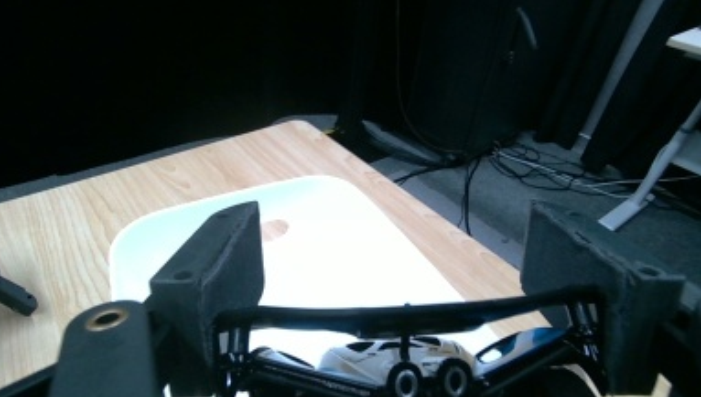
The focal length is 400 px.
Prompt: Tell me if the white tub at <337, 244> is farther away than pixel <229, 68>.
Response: Nope

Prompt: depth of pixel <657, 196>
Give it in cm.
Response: 167.2 cm

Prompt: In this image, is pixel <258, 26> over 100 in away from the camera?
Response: Nope

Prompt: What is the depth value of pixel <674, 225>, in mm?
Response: 1561 mm

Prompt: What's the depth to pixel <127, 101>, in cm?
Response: 105.0 cm

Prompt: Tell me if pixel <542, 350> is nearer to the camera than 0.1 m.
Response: Yep

